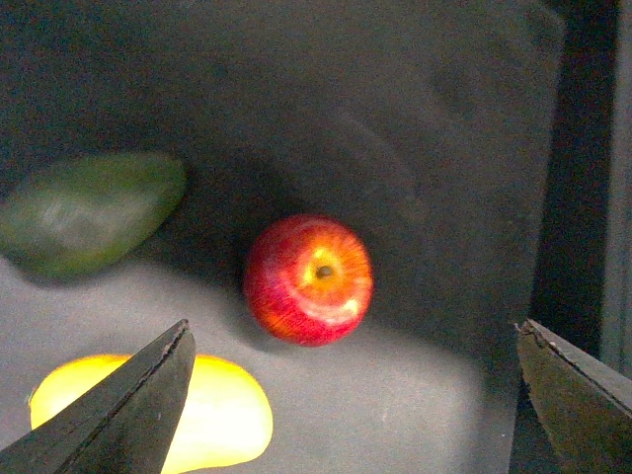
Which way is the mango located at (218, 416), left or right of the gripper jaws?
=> Left
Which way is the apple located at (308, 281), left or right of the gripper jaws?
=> Left
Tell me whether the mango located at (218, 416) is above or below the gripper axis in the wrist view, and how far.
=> Down by 4.2 inches
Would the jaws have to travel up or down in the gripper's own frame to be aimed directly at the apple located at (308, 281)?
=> Down
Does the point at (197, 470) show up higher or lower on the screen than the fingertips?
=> Lower
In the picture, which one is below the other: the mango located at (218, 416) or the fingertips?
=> The mango located at (218, 416)
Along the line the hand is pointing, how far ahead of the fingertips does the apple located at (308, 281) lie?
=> About 4.0 inches
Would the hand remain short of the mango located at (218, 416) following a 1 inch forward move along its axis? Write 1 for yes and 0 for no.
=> 1
